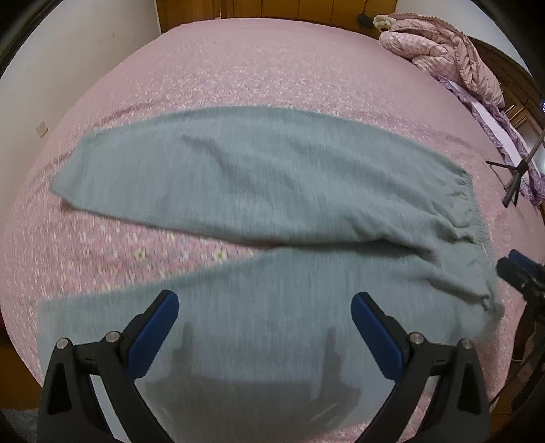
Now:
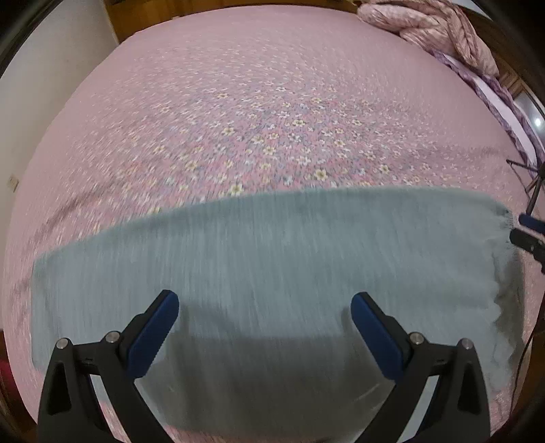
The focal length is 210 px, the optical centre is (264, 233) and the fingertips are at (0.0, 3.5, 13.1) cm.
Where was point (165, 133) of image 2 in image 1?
[202, 82]
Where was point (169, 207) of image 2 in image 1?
[196, 109]
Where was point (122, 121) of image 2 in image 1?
[173, 75]
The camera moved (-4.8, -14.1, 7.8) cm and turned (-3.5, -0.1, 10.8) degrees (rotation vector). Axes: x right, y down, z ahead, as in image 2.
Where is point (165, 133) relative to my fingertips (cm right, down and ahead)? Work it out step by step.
Match in image 1: (202, 82)
Lens distortion: too large to triangulate
Depth ~ 18.0 cm
Right of the camera ~ -10.1 cm
Down from the camera ~ -10.2 cm
From the fingertips = (right, down, depth) - fingertips = (-10.1, -10.2, 18.0) - (0.0, 3.5, 13.1) = (-10.1, -13.7, 4.9) cm
Between the fingers? no
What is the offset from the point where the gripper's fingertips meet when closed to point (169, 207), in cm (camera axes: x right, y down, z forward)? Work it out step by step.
Match in image 1: (196, 109)
Lens distortion: too large to triangulate
Depth ~ 15.0 cm
Right of the camera ~ -7.3 cm
Down from the camera ~ -2.0 cm
From the fingertips = (right, down, depth) - fingertips = (-7.3, -2.0, 15.0) - (0.0, 3.5, 13.1) = (-7.3, -5.5, 1.9) cm
Between the fingers? no
